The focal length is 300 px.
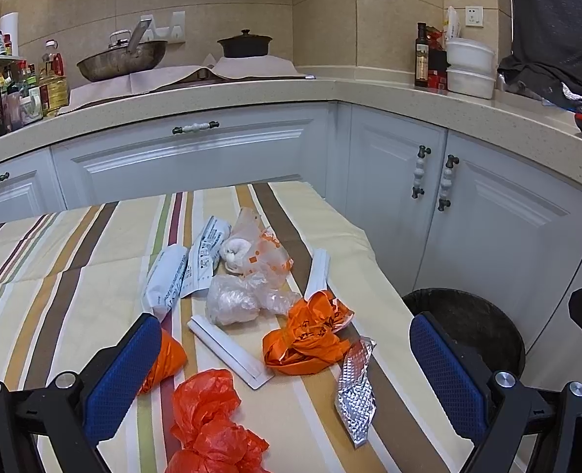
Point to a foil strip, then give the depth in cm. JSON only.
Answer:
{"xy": [356, 388], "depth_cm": 18.6}

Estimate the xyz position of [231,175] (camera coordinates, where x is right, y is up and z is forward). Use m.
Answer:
(-0.160, 0.166, 0.798)

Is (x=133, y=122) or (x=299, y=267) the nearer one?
(x=299, y=267)

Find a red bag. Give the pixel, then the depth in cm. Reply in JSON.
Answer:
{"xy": [212, 445], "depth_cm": 12.6}

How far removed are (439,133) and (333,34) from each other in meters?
0.657

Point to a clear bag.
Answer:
(236, 298)

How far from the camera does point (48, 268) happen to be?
0.317 meters

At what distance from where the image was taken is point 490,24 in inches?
27.40

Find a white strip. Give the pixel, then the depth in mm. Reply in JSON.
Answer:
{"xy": [229, 352], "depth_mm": 224}

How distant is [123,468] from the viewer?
13.3cm

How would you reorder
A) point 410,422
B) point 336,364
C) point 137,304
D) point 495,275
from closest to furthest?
1. point 410,422
2. point 336,364
3. point 137,304
4. point 495,275

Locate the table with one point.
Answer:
(16, 278)

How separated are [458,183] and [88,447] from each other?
0.625m

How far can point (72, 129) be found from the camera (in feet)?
1.785

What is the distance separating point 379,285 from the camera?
0.299m

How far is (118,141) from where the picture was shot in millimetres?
625

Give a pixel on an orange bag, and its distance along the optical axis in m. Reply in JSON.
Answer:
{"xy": [307, 337], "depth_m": 0.202}

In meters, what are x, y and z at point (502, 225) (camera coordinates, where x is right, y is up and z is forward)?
(0.380, 0.018, 0.446)

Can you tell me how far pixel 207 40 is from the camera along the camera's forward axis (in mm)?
1036

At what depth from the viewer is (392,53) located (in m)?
0.871

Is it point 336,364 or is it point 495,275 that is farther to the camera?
point 495,275

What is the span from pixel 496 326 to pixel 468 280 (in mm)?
121

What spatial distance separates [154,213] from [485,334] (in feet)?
2.097
